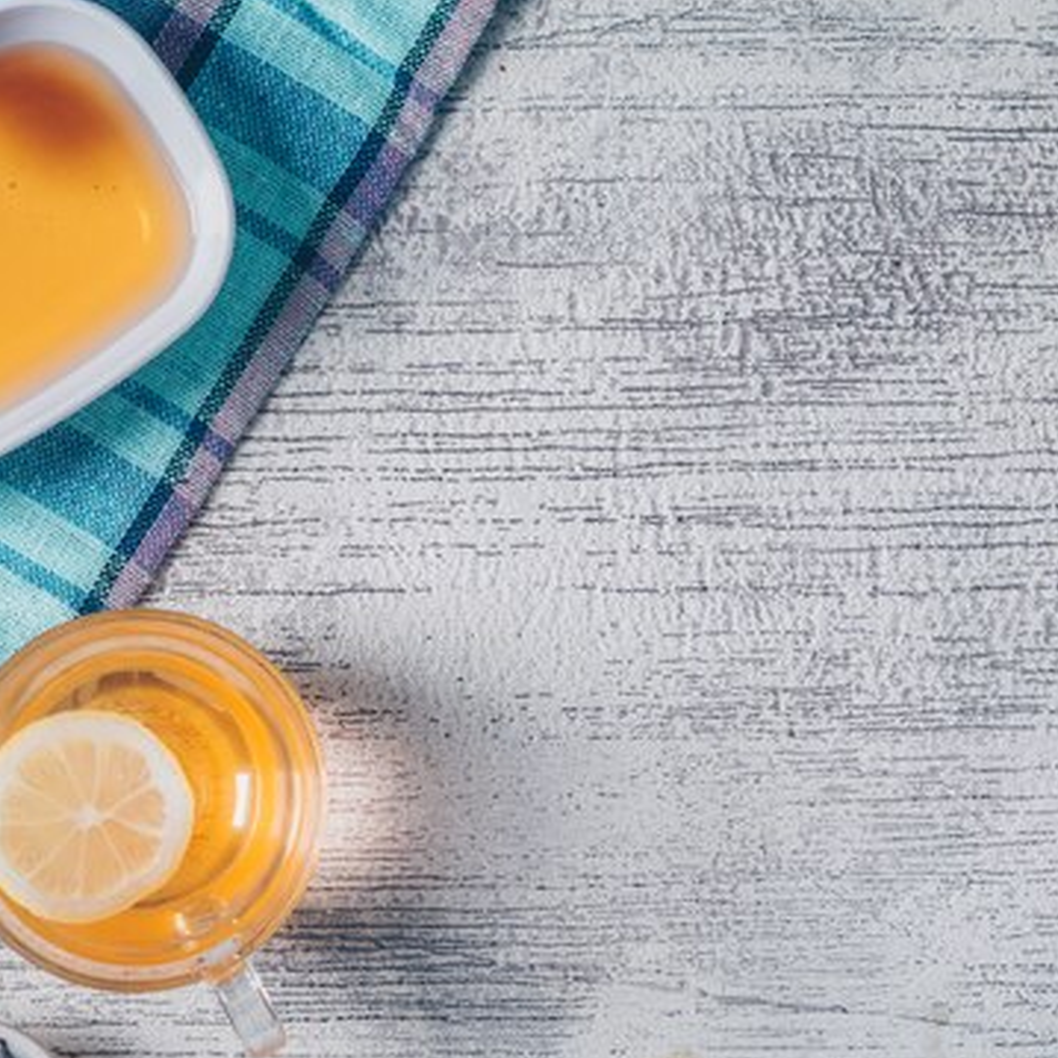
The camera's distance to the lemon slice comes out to 70 cm.
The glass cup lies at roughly 74 cm from the camera.
